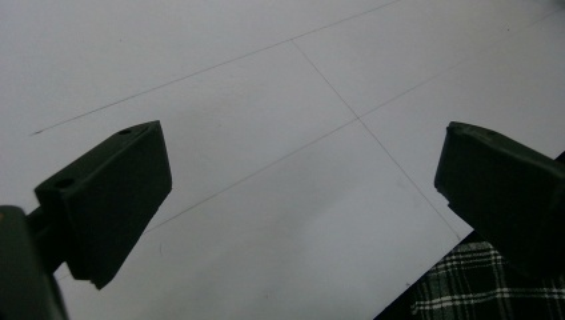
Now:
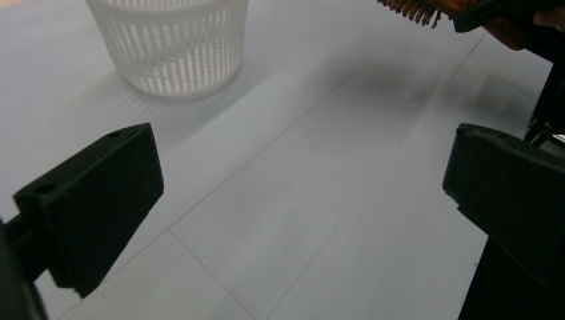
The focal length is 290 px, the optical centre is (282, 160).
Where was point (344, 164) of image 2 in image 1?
[449, 36]
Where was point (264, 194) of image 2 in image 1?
[372, 38]
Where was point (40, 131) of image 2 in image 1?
out of view
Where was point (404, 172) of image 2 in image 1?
[509, 57]
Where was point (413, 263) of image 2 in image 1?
[503, 122]
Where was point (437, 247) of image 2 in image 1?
[531, 118]
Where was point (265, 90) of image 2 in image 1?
out of view
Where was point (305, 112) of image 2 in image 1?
out of view
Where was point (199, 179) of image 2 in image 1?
[318, 15]
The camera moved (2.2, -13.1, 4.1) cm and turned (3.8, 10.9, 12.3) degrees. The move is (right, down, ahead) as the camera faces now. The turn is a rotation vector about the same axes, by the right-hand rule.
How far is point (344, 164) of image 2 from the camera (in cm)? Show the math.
Same point in image 1: (449, 36)
Lens distortion: small
Without the rotation = (449, 36) rotated by (-3.8, -10.9, -12.3) degrees = (355, 43)
Disparity in y = 43 - 164 = -121 px
Pixels from centre = 43 - 160 = -117 px
Depth = (focal length * move down - pixels from centre * move ahead) / disparity = (290 * (-13.1) - (-117) * 4.1) / (-121) = (-3799 - (-479.7)) / (-121) = -3319.3 / (-121) = 27.4 cm
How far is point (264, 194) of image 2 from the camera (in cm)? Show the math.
Same point in image 1: (372, 38)
Lens distortion: small
Without the rotation = (372, 38) rotated by (-3.8, -10.9, -12.3) degrees = (289, 54)
Disparity in y = 54 - 194 = -140 px
Pixels from centre = 54 - 160 = -106 px
Depth = (focal length * move down - pixels from centre * move ahead) / disparity = (290 * (-13.1) - (-106) * 4.1) / (-140) = (-3799 - (-434.6)) / (-140) = -3364.4 / (-140) = 24.0 cm
